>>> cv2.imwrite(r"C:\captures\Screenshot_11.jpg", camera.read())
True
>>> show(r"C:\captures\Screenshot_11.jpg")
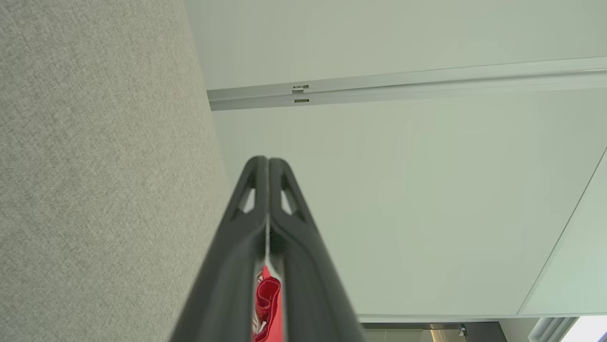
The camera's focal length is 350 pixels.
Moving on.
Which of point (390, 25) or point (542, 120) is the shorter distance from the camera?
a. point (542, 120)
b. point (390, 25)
b. point (390, 25)
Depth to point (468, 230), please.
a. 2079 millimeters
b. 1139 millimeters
b. 1139 millimeters
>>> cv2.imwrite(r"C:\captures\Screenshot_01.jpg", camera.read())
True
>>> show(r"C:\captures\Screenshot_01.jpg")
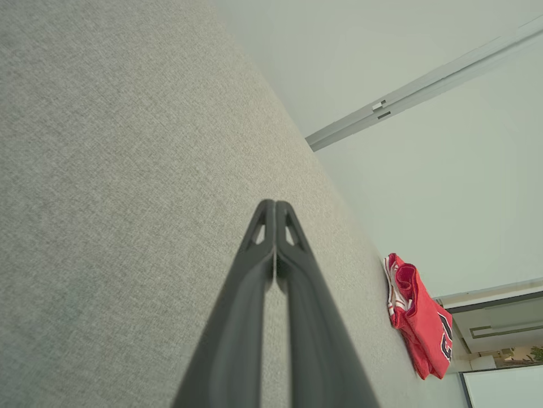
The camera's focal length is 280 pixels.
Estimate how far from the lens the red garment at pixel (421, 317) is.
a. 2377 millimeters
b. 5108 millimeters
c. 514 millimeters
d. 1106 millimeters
c. 514 millimeters
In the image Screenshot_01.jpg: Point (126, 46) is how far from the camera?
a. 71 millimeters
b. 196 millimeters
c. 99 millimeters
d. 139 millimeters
b. 196 millimeters
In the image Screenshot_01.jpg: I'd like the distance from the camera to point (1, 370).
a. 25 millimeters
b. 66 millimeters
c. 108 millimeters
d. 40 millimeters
c. 108 millimeters
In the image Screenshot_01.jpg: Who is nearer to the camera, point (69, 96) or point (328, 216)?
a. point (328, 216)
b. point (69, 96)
b. point (69, 96)
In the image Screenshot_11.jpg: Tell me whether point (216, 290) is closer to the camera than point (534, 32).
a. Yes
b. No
a. Yes
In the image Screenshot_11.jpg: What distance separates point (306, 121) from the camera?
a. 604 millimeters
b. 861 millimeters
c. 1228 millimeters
b. 861 millimeters
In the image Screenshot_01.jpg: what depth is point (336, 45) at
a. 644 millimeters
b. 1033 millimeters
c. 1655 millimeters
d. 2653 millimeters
a. 644 millimeters
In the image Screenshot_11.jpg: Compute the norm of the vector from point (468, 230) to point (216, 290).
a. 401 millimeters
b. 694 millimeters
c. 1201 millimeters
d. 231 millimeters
c. 1201 millimeters
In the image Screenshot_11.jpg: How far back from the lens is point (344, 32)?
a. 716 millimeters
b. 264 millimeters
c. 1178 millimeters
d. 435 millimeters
a. 716 millimeters
